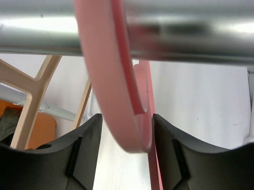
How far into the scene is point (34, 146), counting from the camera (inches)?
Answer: 15.7 inches
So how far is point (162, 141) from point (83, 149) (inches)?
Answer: 2.2 inches
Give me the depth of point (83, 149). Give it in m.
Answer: 0.087 meters
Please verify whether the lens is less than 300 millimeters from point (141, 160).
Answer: no
